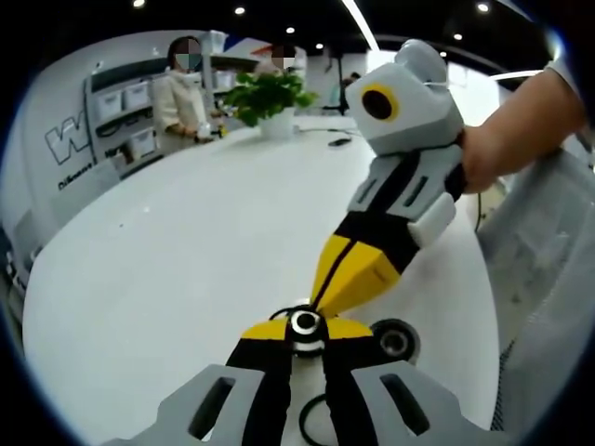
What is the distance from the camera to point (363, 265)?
0.10 metres

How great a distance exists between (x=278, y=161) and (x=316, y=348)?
43.9 centimetres

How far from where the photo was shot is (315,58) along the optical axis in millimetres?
3595

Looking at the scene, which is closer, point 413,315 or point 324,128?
point 413,315

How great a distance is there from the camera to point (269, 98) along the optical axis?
1.947 feet

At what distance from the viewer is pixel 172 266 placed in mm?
192

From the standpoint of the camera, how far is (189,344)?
0.12 m

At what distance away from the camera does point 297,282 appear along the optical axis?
0.17m

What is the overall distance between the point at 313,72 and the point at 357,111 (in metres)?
5.35

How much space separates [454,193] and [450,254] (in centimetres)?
13.5

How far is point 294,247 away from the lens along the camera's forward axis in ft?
0.69

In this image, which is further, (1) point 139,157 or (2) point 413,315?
(1) point 139,157

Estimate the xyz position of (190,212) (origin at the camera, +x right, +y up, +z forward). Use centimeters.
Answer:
(-18.7, 2.6, 29.2)

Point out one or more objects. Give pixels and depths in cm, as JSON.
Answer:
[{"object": "small metal wheel", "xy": [306, 323], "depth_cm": 12.3}]

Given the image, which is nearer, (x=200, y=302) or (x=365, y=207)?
(x=365, y=207)

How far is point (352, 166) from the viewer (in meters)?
0.41

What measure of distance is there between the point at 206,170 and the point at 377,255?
0.51 m

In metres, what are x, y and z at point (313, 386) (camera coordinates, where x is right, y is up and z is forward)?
(0.007, -0.103, 0.098)
